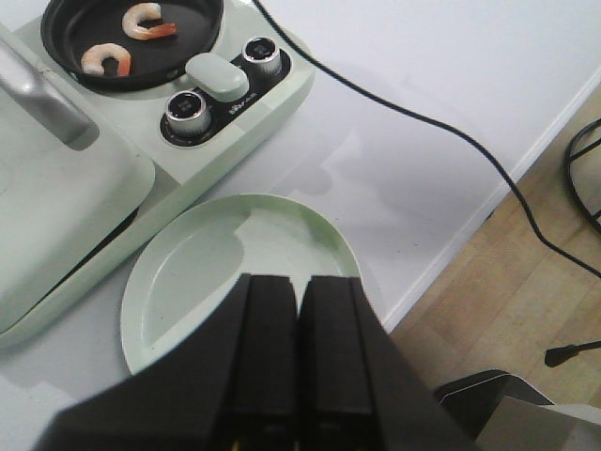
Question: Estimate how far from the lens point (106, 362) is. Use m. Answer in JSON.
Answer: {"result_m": 0.351}

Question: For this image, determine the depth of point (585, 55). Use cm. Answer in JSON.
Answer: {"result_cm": 48.5}

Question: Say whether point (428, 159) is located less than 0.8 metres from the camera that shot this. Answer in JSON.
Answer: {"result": true}

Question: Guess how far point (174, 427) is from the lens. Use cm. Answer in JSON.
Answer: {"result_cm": 6.0}

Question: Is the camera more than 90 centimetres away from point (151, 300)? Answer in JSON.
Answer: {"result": false}

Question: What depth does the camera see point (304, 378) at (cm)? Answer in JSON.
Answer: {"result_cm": 8.1}

